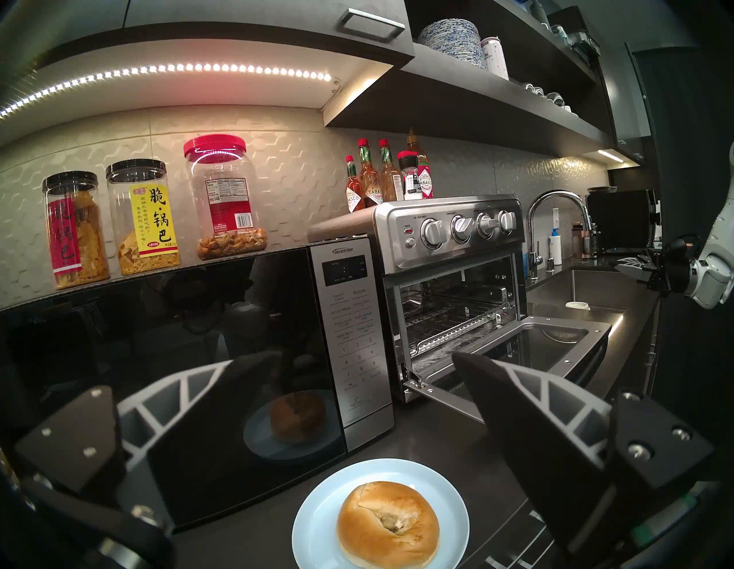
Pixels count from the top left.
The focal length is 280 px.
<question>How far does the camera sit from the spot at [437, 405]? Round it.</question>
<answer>47 centimetres.</answer>
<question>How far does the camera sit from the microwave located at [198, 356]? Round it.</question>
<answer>27 centimetres.</answer>
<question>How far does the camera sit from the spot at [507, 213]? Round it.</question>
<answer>54 centimetres.</answer>
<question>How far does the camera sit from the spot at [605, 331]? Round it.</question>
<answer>46 centimetres.</answer>
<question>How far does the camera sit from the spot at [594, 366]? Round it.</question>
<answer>45 centimetres.</answer>
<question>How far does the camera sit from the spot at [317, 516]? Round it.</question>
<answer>28 centimetres.</answer>
